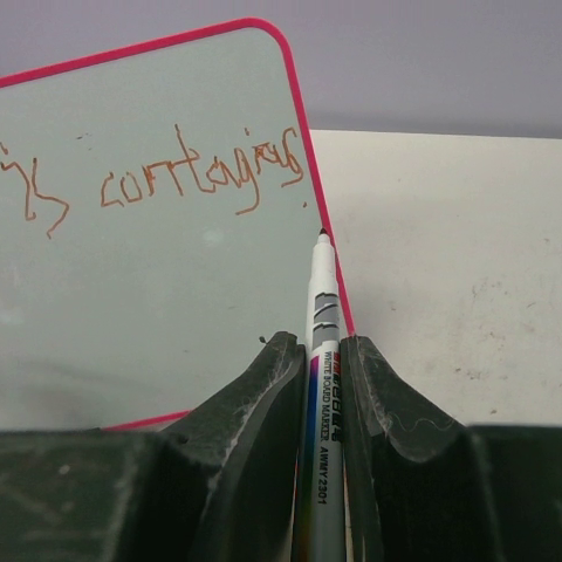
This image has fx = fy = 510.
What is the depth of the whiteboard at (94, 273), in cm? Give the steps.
Real size ≈ 27.7 cm
Endpoints: (44, 67), (130, 420)
Size in pixels = √((130 − 44)² + (420 − 67)²) = 363 px
Depth = focal length × real size ÷ size in pixels = 510 × 27.7 ÷ 363 = 38.9 cm
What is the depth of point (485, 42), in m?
0.559
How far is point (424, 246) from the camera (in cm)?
53.8
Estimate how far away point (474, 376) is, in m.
0.435
